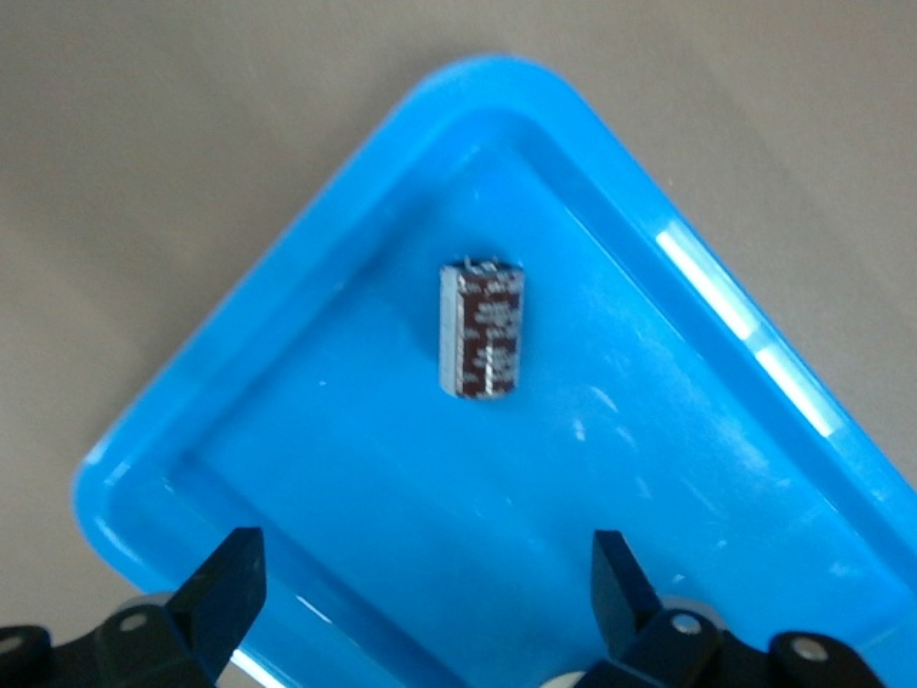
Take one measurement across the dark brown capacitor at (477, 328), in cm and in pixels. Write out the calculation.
Real span ≈ 2.8 cm
Endpoints: (440, 328), (520, 330)
Span in the image = √((520 − 440)² + (330 − 328)²) = 80 px
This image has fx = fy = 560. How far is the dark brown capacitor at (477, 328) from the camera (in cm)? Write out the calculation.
Depth = focal length × real span / span in the image = 560 × 2.8 / 80 = 19.6 cm
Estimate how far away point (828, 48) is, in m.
0.183
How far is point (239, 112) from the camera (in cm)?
20.3
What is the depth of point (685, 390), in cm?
22.3
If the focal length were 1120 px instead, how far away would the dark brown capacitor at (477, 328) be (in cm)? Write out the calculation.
Depth = focal length × real span / span in the image = 1120 × 2.8 / 80 = 39.2 cm
